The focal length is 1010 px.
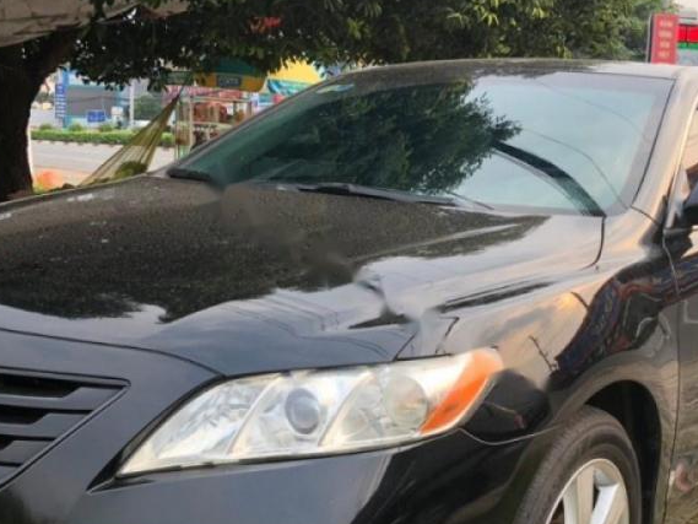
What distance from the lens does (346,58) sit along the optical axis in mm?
8852

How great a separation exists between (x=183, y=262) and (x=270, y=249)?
194mm

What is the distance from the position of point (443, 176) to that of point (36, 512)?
1529 mm

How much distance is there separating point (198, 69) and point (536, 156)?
7432 mm

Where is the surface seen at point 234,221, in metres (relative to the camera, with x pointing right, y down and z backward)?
(-0.28, -0.10, -2.50)

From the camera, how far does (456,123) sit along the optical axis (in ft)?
9.89

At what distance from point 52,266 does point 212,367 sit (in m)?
0.58

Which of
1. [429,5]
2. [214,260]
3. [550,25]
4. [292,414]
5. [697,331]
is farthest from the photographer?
[550,25]

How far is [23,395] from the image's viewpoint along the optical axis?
1751mm

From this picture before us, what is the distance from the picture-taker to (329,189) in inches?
111

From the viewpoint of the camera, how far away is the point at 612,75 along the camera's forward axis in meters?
3.17

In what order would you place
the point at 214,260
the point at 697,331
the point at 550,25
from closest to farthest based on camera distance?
the point at 214,260 < the point at 697,331 < the point at 550,25

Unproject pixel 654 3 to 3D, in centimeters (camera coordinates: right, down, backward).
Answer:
(1572, -1326, -5254)

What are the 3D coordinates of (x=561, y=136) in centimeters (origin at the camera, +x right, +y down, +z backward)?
(60, -35, -287)

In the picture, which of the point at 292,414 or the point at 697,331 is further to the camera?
the point at 697,331

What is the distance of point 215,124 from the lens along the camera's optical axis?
2131 cm

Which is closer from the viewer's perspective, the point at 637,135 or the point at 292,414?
the point at 292,414

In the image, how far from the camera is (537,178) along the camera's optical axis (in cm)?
273

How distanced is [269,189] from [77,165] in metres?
30.6

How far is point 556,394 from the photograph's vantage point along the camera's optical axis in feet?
6.34

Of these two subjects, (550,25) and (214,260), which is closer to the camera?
(214,260)

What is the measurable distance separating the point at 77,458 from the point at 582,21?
326 inches

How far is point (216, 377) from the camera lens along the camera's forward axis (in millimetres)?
1704
